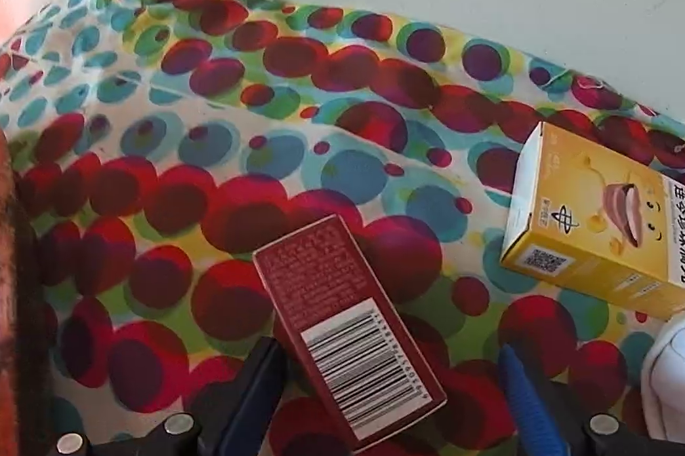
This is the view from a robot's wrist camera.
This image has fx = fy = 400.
1. What's the dark red box at (370, 375)'s width? Answer in a sentence.
The span of the dark red box at (370, 375) from edge to edge is 2.9 cm.
2. How far back from the lens is the dark red box at (370, 375)? Answer in a sentence.
Looking through the camera, the dark red box at (370, 375) is about 9.8 cm away.
